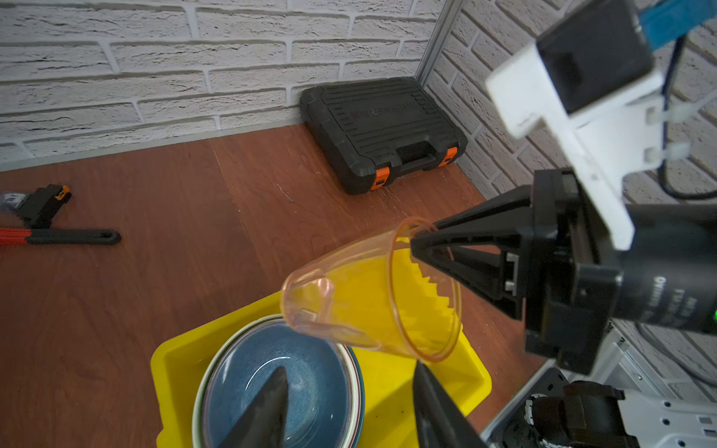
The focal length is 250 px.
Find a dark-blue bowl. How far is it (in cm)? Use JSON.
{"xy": [325, 416], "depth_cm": 28.1}
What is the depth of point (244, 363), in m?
0.275
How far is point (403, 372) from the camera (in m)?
0.416
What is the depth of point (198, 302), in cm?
40.0
